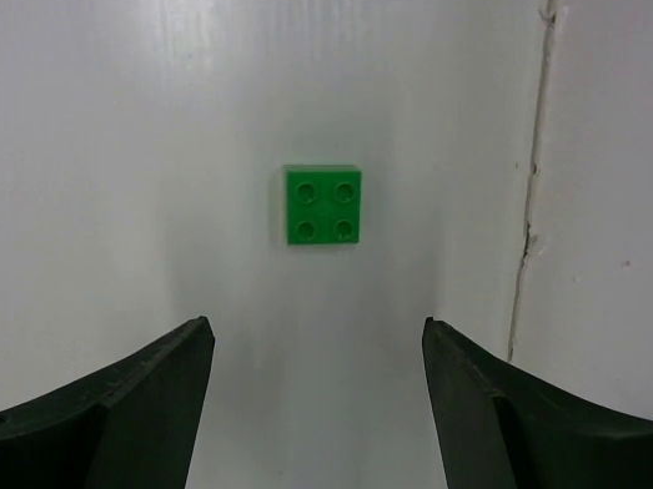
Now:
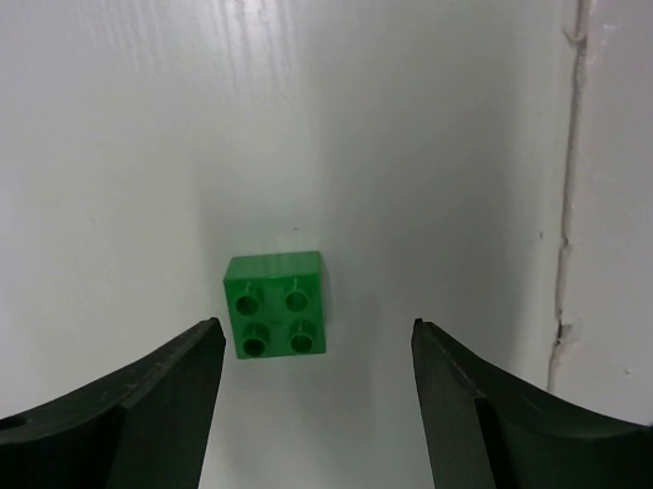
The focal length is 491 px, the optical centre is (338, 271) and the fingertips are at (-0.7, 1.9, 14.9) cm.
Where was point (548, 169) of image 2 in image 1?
[525, 111]
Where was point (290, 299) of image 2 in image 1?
[339, 190]
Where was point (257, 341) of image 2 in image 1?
[310, 224]
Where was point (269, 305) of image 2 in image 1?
[322, 193]
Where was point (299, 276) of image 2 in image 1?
[346, 173]
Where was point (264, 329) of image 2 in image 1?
[315, 215]
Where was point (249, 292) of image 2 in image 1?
[307, 181]
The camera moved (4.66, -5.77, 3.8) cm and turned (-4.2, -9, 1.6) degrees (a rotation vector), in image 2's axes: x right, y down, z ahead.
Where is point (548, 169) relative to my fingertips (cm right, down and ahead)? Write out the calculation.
Match in image 1: (525, 111)
Lens distortion: small
With the camera's turn undone = (525, 111) rotated by (4.2, 9, -1.6) degrees = (621, 49)
Disparity in y = 49 − 169 = -120 px
Pixels from centre = 49 − 271 = -222 px
Depth = (focal length × move down − pixels from centre × move ahead) ÷ disparity = (491 × (-5.77) − (-222) × 3.8) ÷ (-120) = (-2833.07 − (-843.6)) ÷ (-120) = -1989.47 ÷ (-120) = 16.6 cm
Right of the camera = (x − centre x) × depth ÷ focal length = (548 − 338) × 16.6 ÷ 491 = 7.1 cm
Down from the camera = (y − centre y) × depth ÷ focal length = (169 − 271) × 16.6 ÷ 491 = -3.4 cm
Offset = (right, down, depth) − fingertips = (7.1, -3.4, 16.6) − (-0.7, 1.9, 14.9) = (7.8, -5.3, 1.7) cm
Between the fingers? no
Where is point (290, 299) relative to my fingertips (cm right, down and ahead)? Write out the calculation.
Match in image 1: (339, 190)
Lens distortion: small
With the camera's turn undone = (339, 190) rotated by (4.2, 9, -1.6) degrees = (415, 150)
Disparity in y = 150 − 299 = -149 px
Pixels from centre = 150 − 271 = -121 px
Depth = (focal length × move down − pixels from centre × move ahead) ÷ disparity = (491 × (-5.77) − (-121) × 3.8) ÷ (-149) = (-2833.07 − (-459.8)) ÷ (-149) = -2373.27 ÷ (-149) = 15.9 cm
Right of the camera = (x − centre x) × depth ÷ focal length = (290 − 338) × 15.9 ÷ 491 = -1.6 cm
Down from the camera = (y − centre y) × depth ÷ focal length = (299 − 271) × 15.9 ÷ 491 = 0.9 cm
Offset = (right, down, depth) − fingertips = (-1.6, 0.9, 15.9) − (-0.7, 1.9, 14.9) = (-0.9, -1.0, 1.0) cm
Between the fingers? maybe
